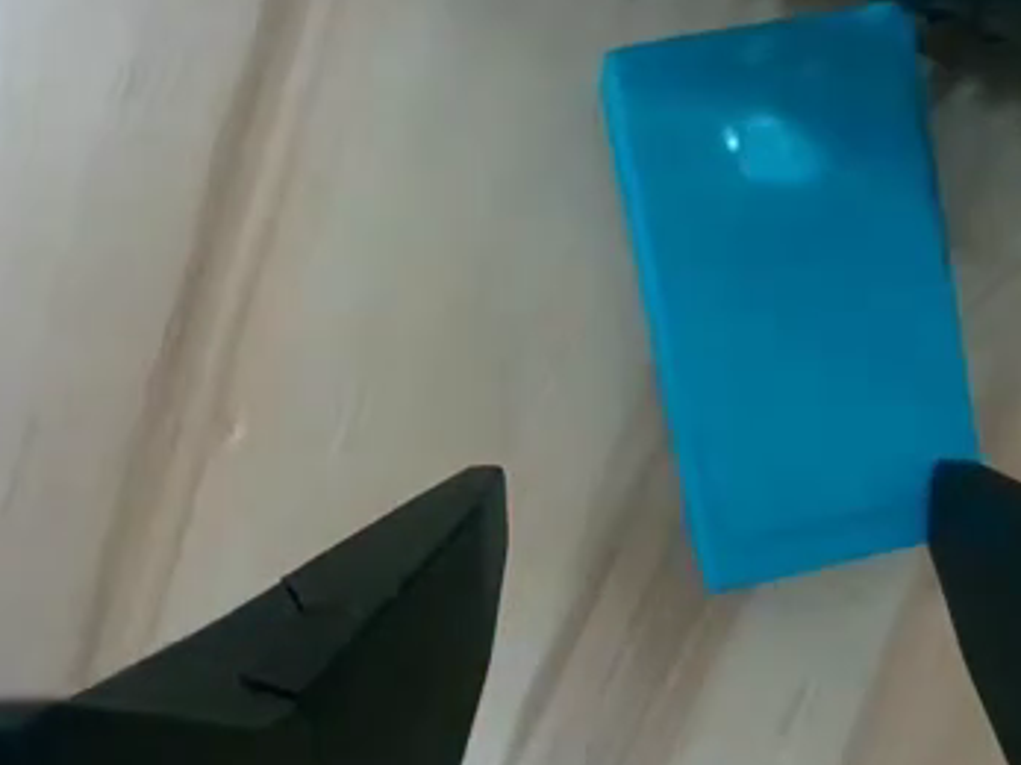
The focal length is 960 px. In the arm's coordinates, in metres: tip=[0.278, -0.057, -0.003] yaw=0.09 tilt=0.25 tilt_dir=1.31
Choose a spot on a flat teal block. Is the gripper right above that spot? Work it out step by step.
Flat teal block: pixel (790, 336)
Where the gripper would land: (729, 498)
Gap right in the picture ≈ 0.007 m
Gap up in the picture ≈ 0.018 m
Picture right, in the arm's axes = (cos(yaw), sin(yaw)) = (cos(0.09), sin(0.09)) = (0.996, 0.090)
Picture up, in the arm's axes = (-sin(yaw), cos(yaw)) = (-0.090, 0.996)
Move = gap right · picture right + gap up · picture up = 0.007 · (0.996, 0.090) + 0.018 · (-0.090, 0.996) = (0.005, 0.019) m
New position = tip + move = (0.278, -0.057) + (0.005, 0.019) = (0.283, -0.038) m
Distance to move = √(0.005² + 0.019²) = 0.01965 m
Lined up (within 0.02 m)? 0.01965 < 0.02, so yes
